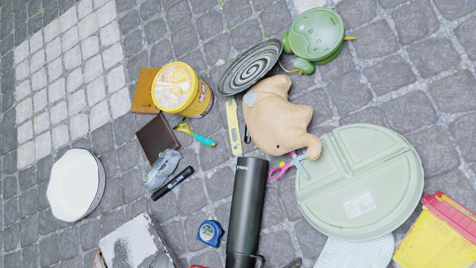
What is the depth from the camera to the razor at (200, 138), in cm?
82.8
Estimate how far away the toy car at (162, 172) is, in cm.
83.3
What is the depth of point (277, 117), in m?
0.659
